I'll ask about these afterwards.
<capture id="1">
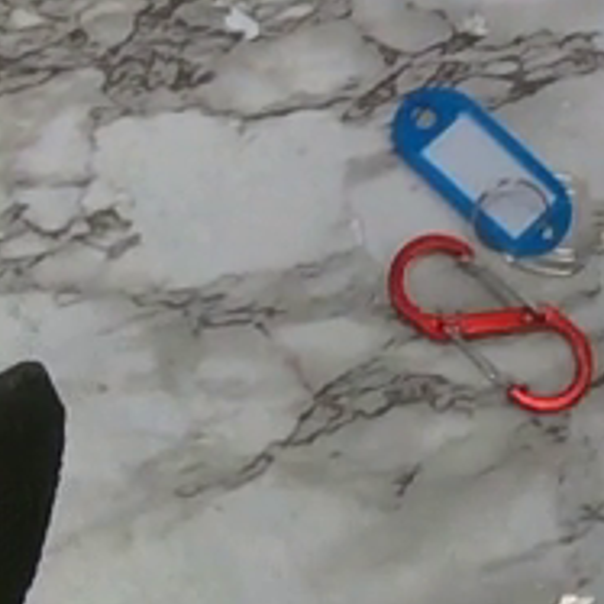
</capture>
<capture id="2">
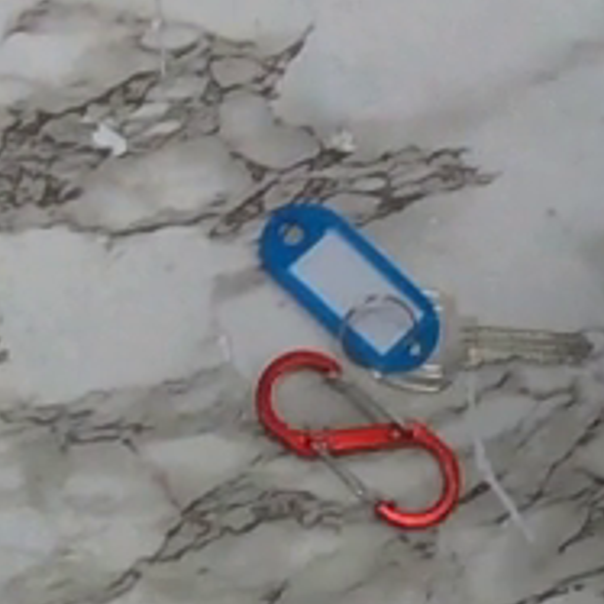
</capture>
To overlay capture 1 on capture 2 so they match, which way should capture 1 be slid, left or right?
Left.

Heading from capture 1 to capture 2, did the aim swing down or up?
Up.

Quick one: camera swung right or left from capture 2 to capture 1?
Left.

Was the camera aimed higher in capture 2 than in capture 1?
Yes.

